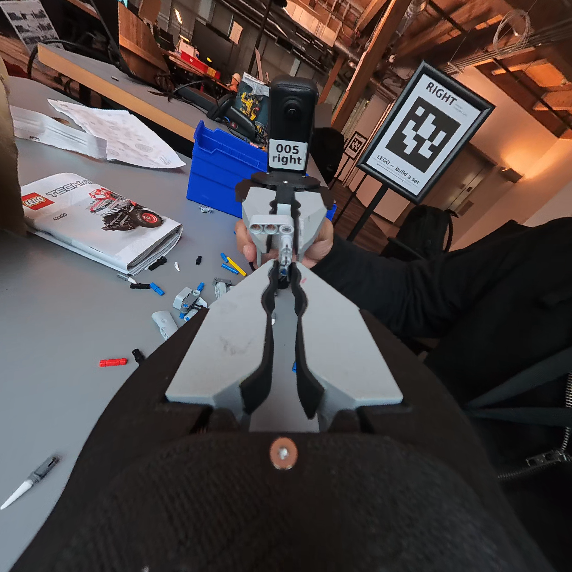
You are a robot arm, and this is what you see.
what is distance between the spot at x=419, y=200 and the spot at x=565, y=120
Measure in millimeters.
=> About 5730 millimeters, straight-line.
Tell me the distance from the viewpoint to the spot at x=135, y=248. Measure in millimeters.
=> Somewhere near 245 millimeters.
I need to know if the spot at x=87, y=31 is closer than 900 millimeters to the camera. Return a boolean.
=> false
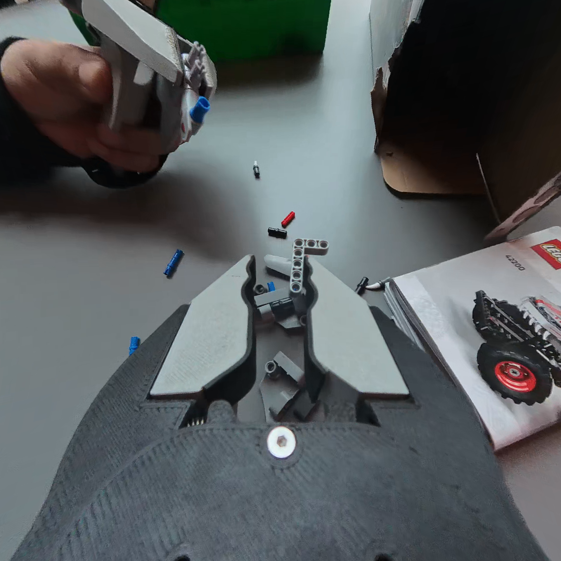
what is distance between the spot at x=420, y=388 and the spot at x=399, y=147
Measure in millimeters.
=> About 239 millimeters, straight-line.
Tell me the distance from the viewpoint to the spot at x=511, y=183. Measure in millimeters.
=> Somewhere near 179 millimeters.
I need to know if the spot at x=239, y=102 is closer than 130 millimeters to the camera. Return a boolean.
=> false
